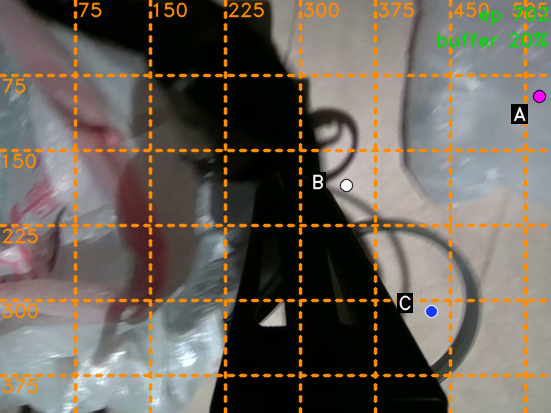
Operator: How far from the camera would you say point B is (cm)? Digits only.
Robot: 52.0
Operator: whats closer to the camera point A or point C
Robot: point A
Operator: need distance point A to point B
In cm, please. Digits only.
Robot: 21.7
